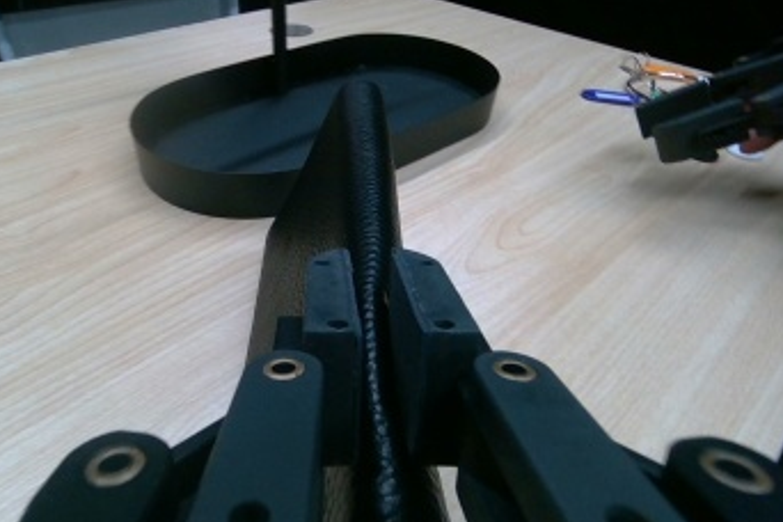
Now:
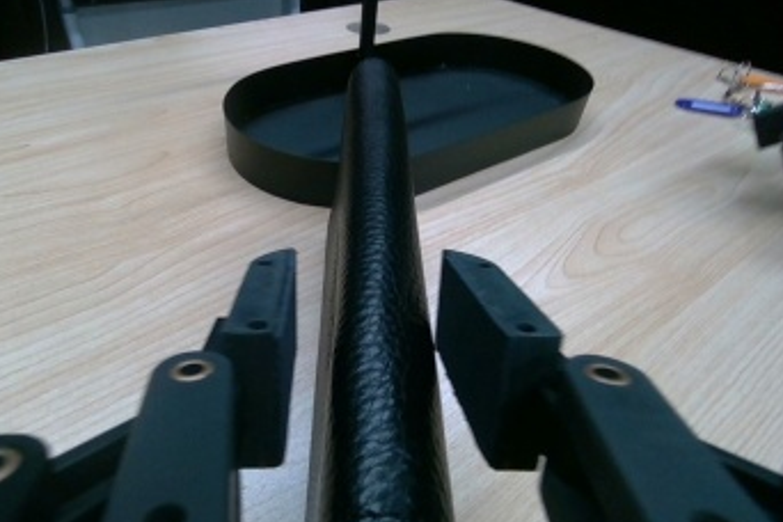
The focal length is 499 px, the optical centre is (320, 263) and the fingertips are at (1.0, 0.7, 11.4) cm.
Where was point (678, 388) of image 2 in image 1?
[565, 372]
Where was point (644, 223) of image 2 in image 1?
[545, 214]
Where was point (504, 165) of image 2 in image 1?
[416, 165]
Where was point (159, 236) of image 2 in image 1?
[65, 260]
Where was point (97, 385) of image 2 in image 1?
out of view
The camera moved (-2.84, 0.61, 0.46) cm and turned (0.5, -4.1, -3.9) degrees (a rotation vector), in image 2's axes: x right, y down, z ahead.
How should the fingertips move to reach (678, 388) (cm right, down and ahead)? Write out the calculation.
Match in image 1: (565, 372)
Lens distortion: small
Without the rotation = (565, 372) rotated by (-0.5, 4.1, 3.9) degrees = (603, 399)
Shift in x = 603 - 678 = -75 px
Pixels from centre = 603 - 320 = 283 px
Depth = (focal length × move right - pixels from centre × move ahead) / shift = (499 × (-2.84) - 283 × 0.46) / (-75) = (-1417.16 - 130.18) / (-75) = -1547.34 / (-75) = 20.6 cm
Right of the camera = (x - centre x) × depth / focal length = (678 - 320) × 20.6 / 499 = 14.8 cm
Down from the camera = (y - centre y) × depth / focal length = (388 - 263) × 20.6 / 499 = 5.2 cm
Offset = (right, down, depth) - fingertips = (14.8, 5.2, 20.6) - (1.0, 0.7, 11.4) = (13.8, 4.5, 9.2) cm
Between the fingers? no
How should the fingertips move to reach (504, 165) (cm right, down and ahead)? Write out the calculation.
Match in image 1: (416, 165)
Lens distortion: small
Without the rotation = (416, 165) rotated by (-0.5, 4.1, 3.9) degrees = (460, 176)
Shift in x = 460 - 504 = -44 px
Pixels from centre = 460 - 320 = 140 px
Depth = (focal length × move right - pixels from centre × move ahead) / shift = (499 × (-2.84) - 140 × 0.46) / (-44) = (-1417.16 - 64.4) / (-44) = -1481.56 / (-44) = 33.7 cm
Right of the camera = (x - centre x) × depth / focal length = (504 - 320) × 33.7 / 499 = 12.4 cm
Down from the camera = (y - centre y) × depth / focal length = (165 - 263) × 33.7 / 499 = -6.6 cm
Offset = (right, down, depth) - fingertips = (12.4, -6.6, 33.7) - (1.0, 0.7, 11.4) = (11.4, -7.3, 22.3) cm
Between the fingers? no
